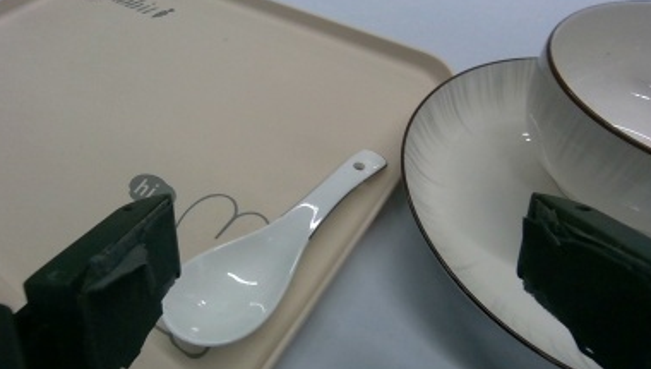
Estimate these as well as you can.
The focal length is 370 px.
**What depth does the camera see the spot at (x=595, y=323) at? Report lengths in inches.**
Around 2.9in.

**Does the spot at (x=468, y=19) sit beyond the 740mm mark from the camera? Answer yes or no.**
No.

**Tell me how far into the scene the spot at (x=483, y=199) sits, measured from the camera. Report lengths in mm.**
Around 193mm.

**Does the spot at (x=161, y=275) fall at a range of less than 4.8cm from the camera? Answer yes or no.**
No.

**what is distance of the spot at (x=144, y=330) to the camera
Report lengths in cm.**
Around 7.4cm.

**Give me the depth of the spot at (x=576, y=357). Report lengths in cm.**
Around 13.9cm.

